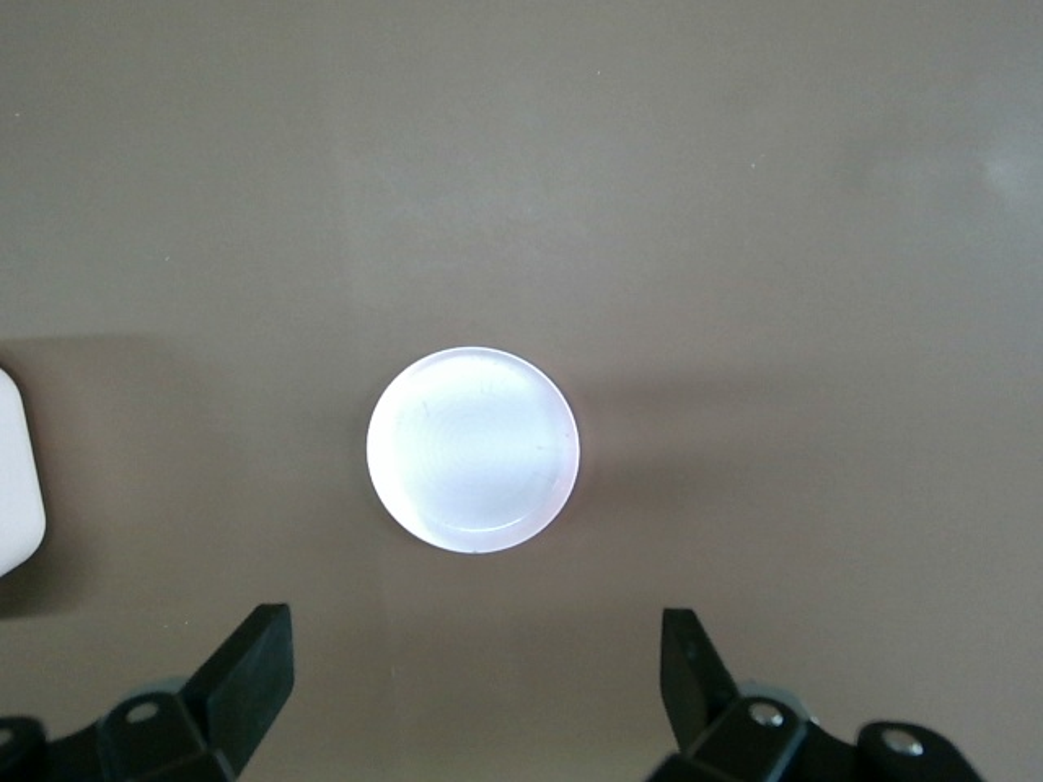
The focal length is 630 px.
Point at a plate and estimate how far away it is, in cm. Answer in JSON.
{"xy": [473, 440], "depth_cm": 56.4}
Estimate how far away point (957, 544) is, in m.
0.578
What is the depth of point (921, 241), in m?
0.536
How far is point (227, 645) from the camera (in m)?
0.126
